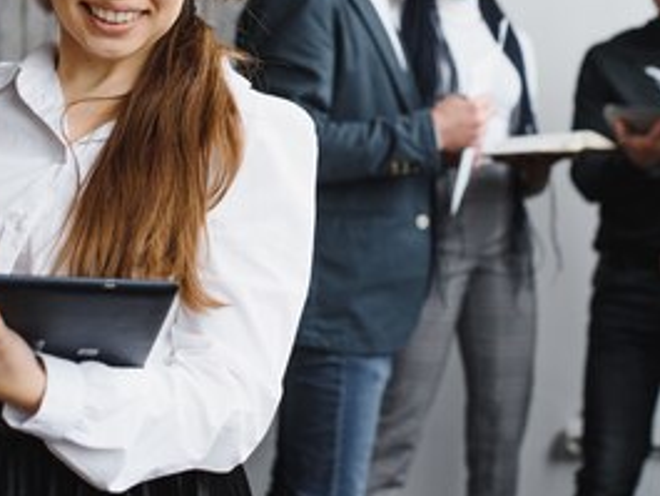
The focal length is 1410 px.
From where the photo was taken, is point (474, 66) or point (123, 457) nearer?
point (123, 457)

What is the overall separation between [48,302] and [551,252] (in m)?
2.43

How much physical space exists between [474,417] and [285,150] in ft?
5.65

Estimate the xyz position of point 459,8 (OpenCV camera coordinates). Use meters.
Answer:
(0.27, -0.50, 2.93)

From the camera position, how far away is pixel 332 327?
7.87 feet

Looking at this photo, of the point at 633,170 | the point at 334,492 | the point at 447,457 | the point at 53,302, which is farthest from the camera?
the point at 447,457

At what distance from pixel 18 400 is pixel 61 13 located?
0.38 meters

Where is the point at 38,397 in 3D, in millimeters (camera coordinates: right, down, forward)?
(-233, 119, 1152)

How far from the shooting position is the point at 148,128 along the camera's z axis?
51.5 inches

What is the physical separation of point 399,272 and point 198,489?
4.02 feet

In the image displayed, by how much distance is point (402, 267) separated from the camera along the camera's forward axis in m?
2.51

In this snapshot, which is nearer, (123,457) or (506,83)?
(123,457)

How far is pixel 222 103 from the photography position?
1.32 metres

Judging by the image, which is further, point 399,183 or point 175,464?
point 399,183

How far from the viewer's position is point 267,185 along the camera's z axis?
1.30m

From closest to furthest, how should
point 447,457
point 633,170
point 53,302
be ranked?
point 53,302
point 633,170
point 447,457

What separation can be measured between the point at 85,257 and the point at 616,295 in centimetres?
173

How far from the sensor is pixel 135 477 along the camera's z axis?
1211mm

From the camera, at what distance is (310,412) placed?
93.7 inches

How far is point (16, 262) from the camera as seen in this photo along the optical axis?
50.8 inches

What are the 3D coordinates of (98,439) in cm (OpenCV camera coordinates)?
(-19, 16, 118)

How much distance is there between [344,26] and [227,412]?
1338 mm

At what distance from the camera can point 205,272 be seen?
127cm
